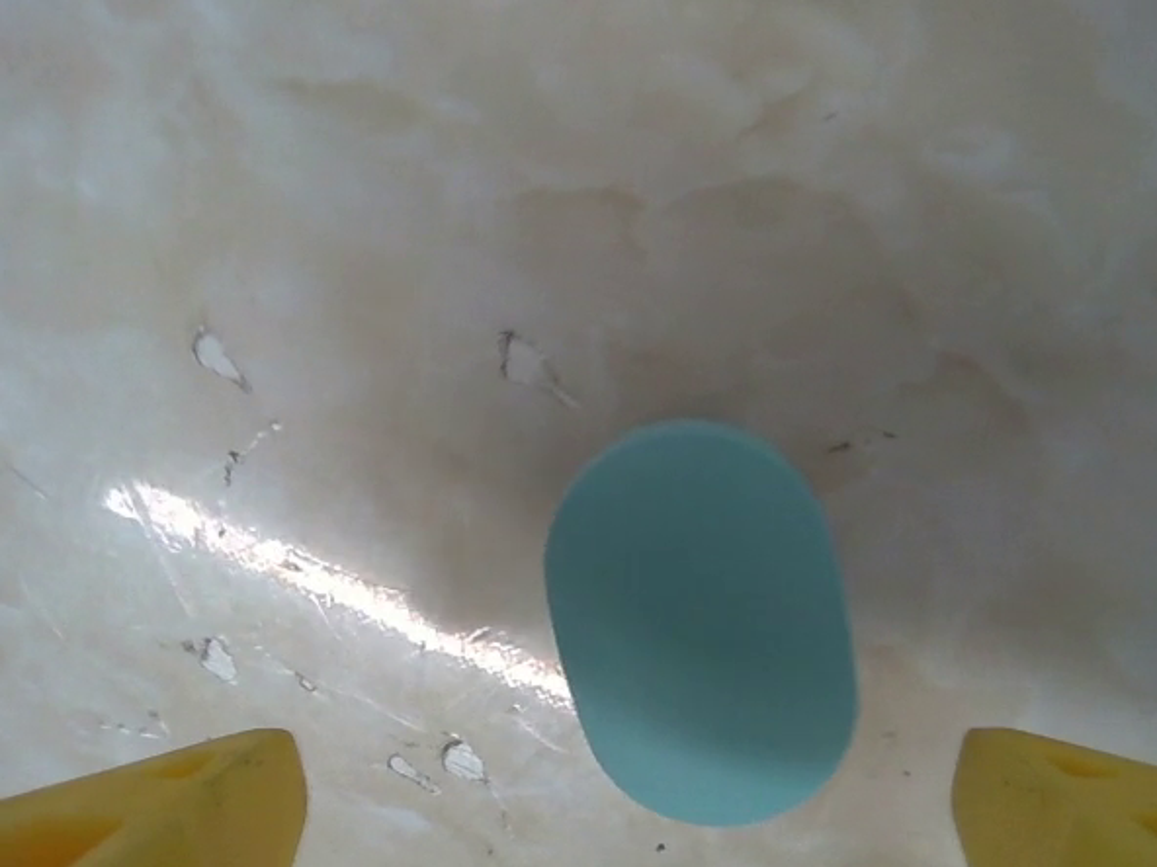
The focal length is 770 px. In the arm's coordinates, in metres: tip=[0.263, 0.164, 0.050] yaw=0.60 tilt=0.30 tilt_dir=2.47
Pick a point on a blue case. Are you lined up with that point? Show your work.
Blue case: pixel (700, 621)
Spot straight below the gripper: (639, 713)
Error right in the image ≈ 0.008 m
Error up in the image ≈ 0.014 m
Image right, in the arm's axes = (cos(yaw), sin(yaw)) = (cos(0.60), sin(0.60)) = (0.825, 0.565)
Image up, in the arm's axes = (-sin(yaw), cos(yaw)) = (-0.565, 0.825)
Move = error right × image right + error up × image up = 0.008 × (0.825, 0.565) + 0.014 × (-0.565, 0.825) = (-0.001, 0.016) m
New position = tip + move = (0.263, 0.164) + (-0.001, 0.016) = (0.262, 0.180) m
Length of the move = √((-0.001)² + 0.016²) = 0.016 m
Lined up (within 0.02 m)? 0.016 < 0.02, so yes
